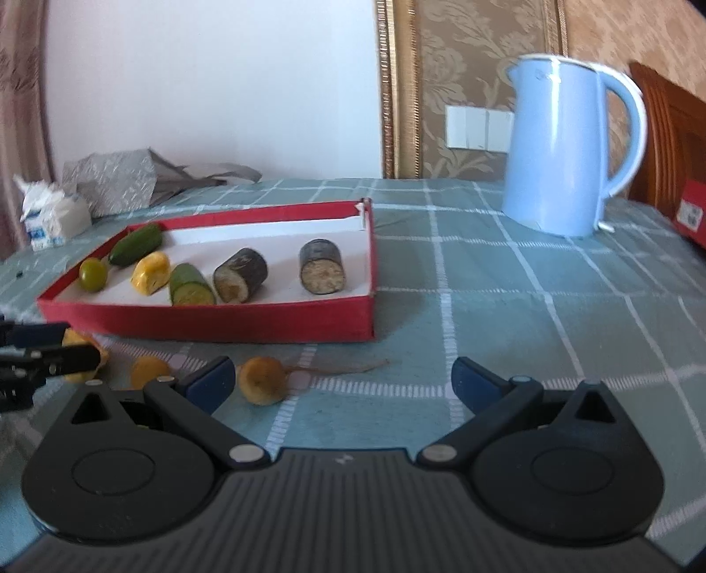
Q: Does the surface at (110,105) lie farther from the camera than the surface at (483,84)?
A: yes
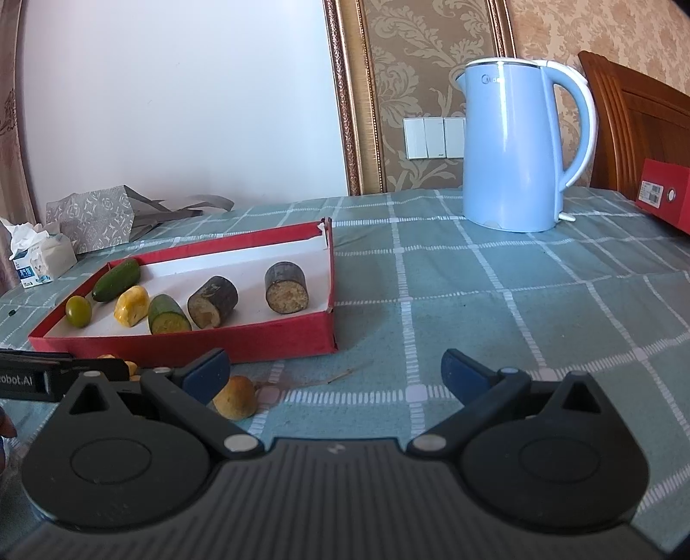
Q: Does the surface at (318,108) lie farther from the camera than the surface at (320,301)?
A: yes
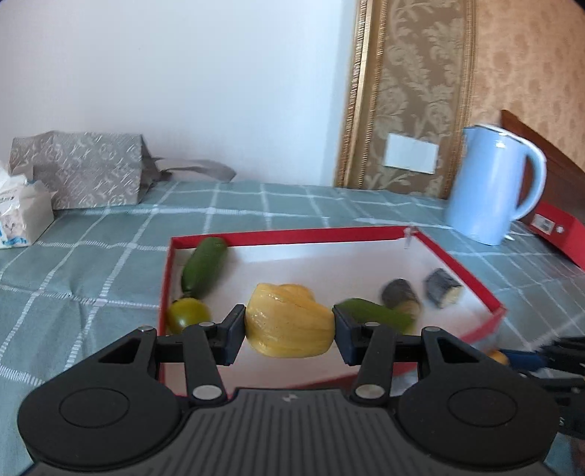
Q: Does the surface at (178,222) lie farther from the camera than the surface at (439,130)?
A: no
